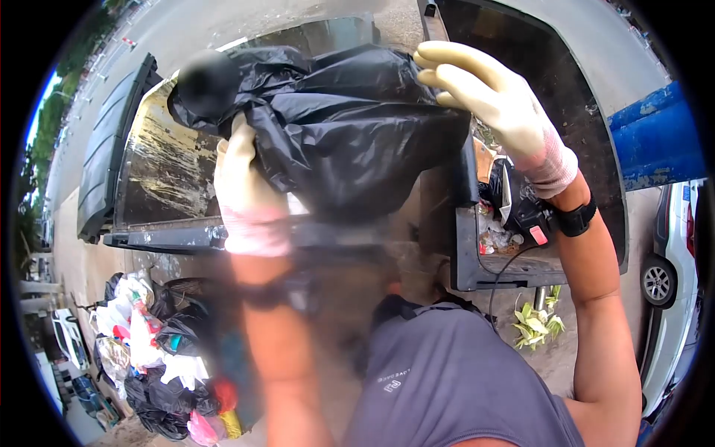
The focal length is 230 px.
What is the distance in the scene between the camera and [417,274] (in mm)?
1313

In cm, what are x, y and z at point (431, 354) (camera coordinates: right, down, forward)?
(9.7, 16.9, 29.3)

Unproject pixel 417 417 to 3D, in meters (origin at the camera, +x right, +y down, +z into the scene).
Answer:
(0.055, 0.186, 0.180)

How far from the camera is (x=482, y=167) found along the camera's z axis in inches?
38.67

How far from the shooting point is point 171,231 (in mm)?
441

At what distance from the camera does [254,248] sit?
19.1 cm

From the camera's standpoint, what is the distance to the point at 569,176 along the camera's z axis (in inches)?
5.48

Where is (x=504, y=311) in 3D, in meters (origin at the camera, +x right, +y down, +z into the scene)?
(0.923, 0.490, 1.258)

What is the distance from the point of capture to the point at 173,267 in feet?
5.282

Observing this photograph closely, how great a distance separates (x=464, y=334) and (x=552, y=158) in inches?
11.23

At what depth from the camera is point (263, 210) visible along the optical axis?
193mm

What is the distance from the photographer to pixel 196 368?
55.5 centimetres

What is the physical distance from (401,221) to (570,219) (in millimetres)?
1205

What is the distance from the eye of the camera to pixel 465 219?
43.2 cm
